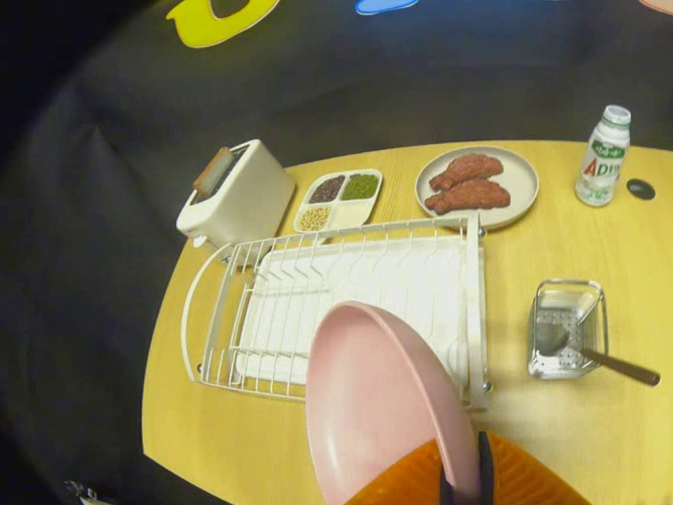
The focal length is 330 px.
| distance from camera to the small white bottle @ (603, 156) | 31.7 cm |
| real distance the small white bottle @ (603, 156) to the pink plate @ (374, 405) | 43.7 cm |
| the pink plate @ (374, 405)-to-white toaster @ (236, 196) depth gap | 34.9 cm |
| depth reading for the spot at (425, 470) | 9.0 cm |
